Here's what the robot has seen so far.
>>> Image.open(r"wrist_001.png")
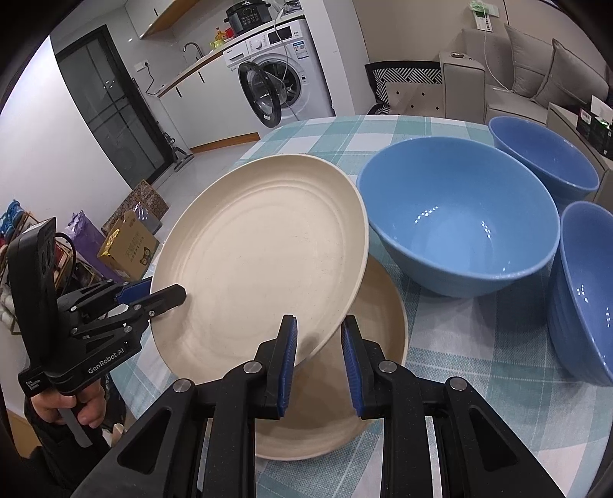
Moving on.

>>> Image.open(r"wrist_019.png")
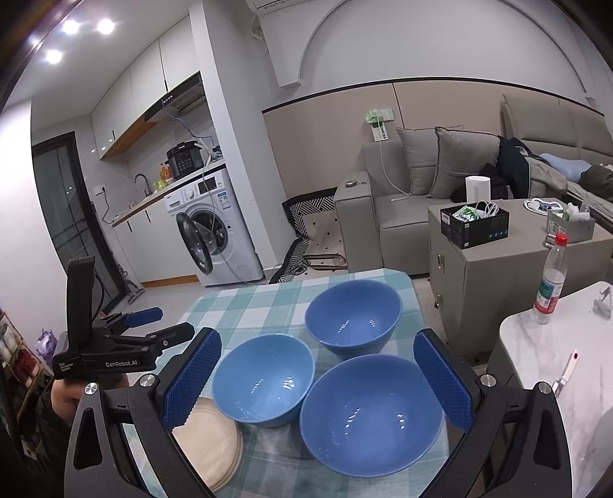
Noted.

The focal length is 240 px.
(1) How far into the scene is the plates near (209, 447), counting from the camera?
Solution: 272 millimetres
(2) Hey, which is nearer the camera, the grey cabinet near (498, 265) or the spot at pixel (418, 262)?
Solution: the grey cabinet near (498, 265)
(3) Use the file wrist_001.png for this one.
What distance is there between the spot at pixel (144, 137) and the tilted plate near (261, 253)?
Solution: 2582 millimetres
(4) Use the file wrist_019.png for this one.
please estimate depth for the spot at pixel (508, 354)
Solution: 357 millimetres
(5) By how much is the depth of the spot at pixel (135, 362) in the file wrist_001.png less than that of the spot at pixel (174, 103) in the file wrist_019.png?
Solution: 1118 millimetres
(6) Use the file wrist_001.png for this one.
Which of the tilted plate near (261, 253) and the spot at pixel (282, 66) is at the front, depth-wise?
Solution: the tilted plate near (261, 253)
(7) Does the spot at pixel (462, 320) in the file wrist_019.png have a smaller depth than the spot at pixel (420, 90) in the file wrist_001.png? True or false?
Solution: true
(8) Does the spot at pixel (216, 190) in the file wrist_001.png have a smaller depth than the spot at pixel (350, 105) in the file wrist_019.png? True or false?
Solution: true
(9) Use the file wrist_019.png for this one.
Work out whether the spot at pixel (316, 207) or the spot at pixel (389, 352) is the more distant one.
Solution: the spot at pixel (316, 207)
